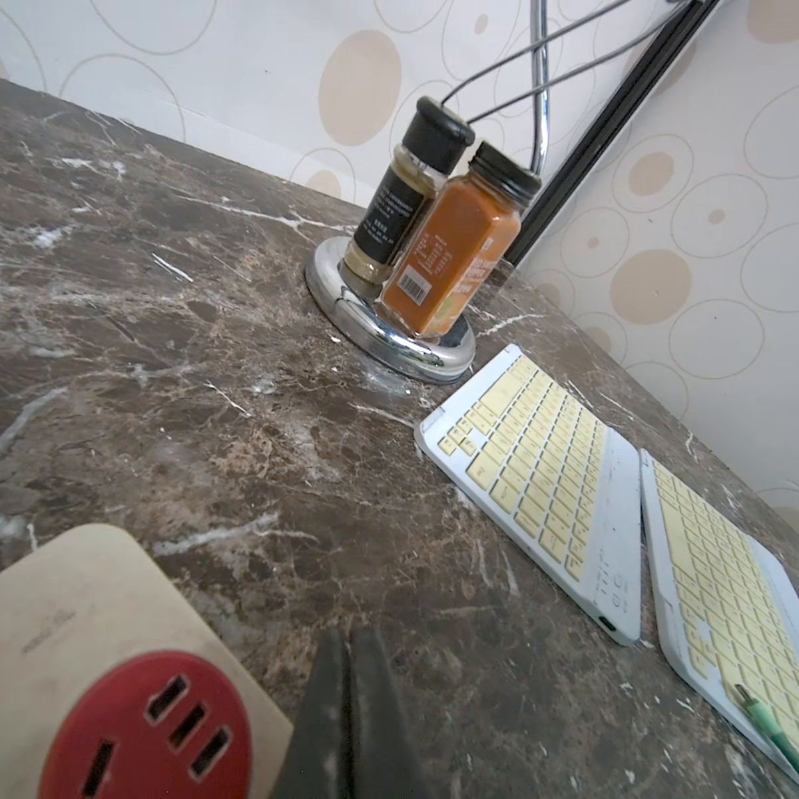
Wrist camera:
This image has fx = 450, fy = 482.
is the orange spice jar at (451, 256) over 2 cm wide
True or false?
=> True.
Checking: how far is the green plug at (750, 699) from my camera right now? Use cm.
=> That's 23.3 cm.
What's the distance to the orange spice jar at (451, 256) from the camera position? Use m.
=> 0.266 m from the camera.
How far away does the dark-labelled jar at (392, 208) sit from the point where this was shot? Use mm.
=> Close to 291 mm.
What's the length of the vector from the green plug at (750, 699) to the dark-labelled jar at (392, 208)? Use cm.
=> Somewhere around 32.5 cm.
